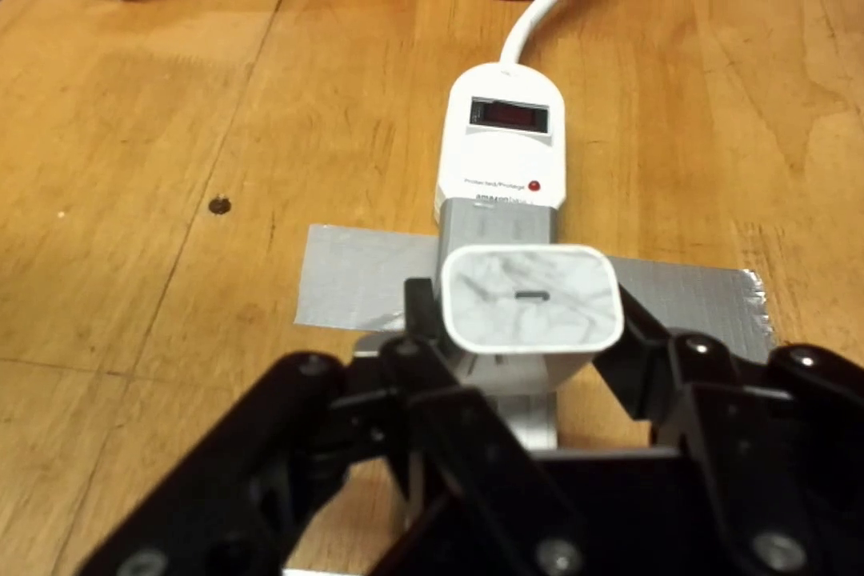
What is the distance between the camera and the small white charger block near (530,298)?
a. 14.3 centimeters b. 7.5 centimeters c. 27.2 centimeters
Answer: a
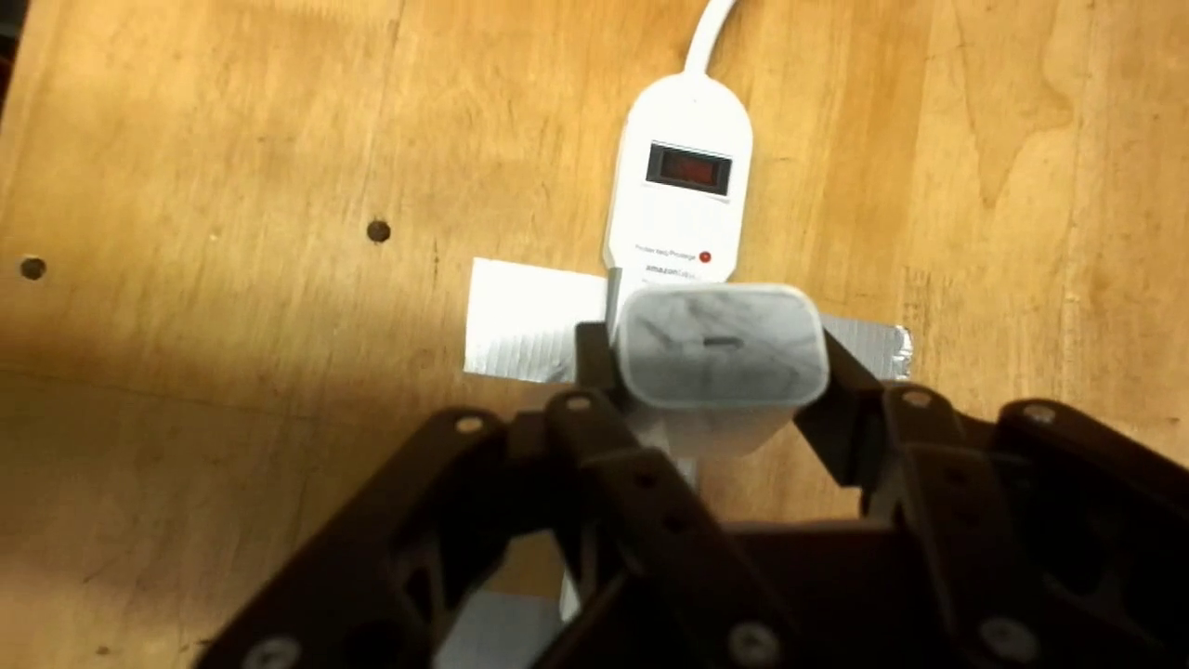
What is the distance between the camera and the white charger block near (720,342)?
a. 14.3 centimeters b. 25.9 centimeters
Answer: a
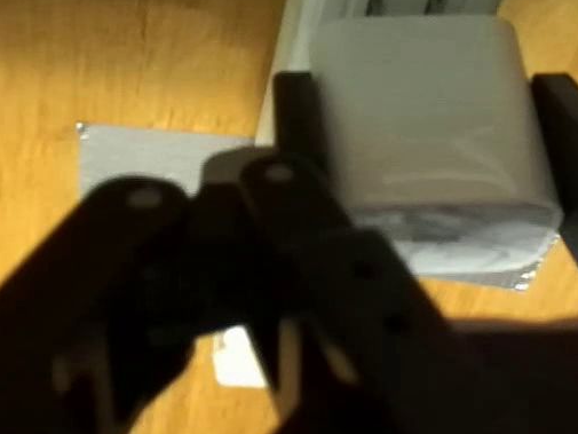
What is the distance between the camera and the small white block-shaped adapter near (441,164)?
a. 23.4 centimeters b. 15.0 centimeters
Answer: b
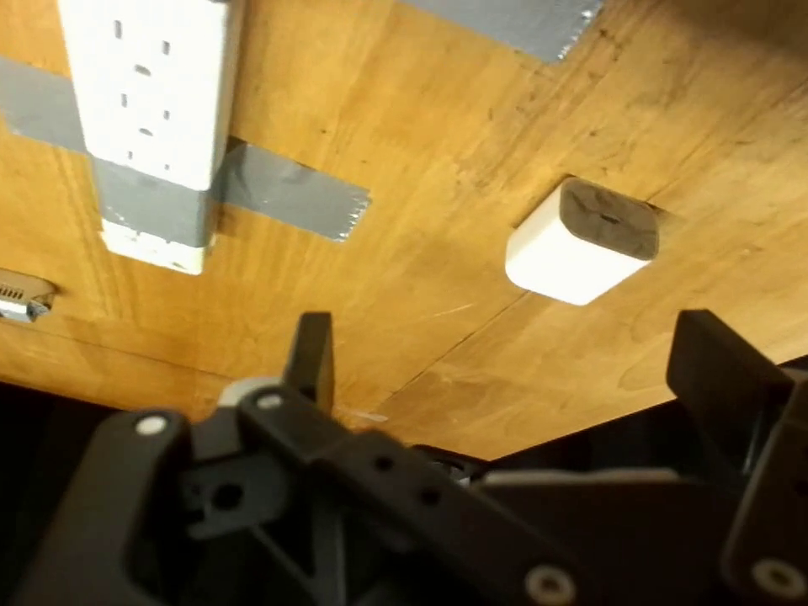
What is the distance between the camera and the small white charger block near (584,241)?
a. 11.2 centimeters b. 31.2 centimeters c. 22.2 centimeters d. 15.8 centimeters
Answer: c
